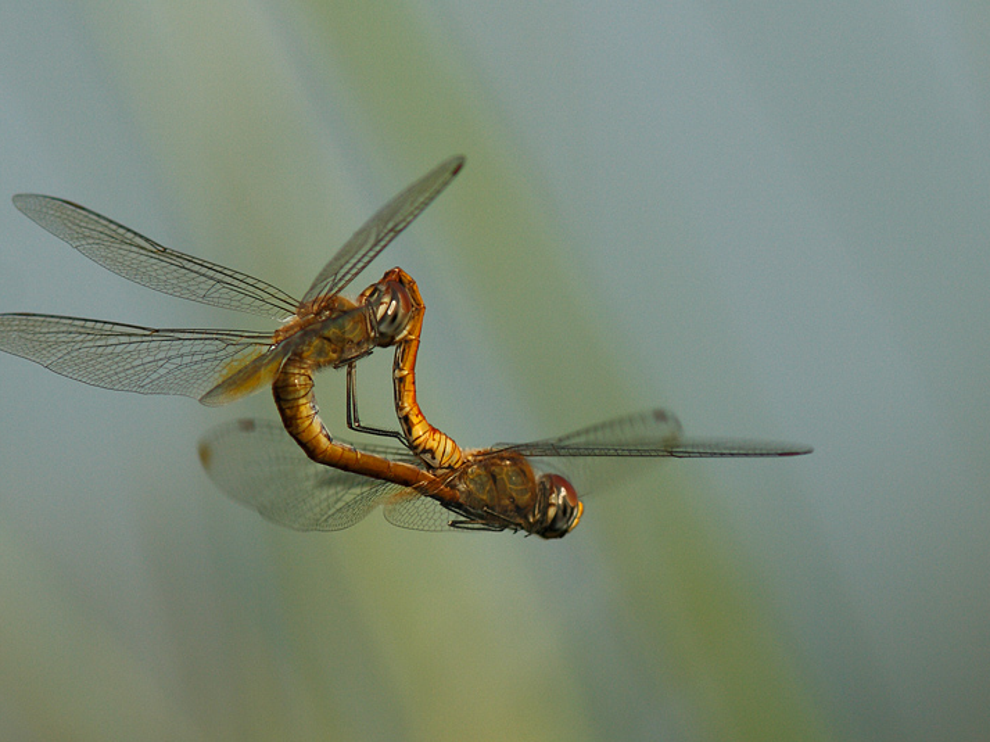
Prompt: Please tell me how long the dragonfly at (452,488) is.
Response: 7.6 cm.

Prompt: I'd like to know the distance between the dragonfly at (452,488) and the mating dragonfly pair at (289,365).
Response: 2.6 cm.

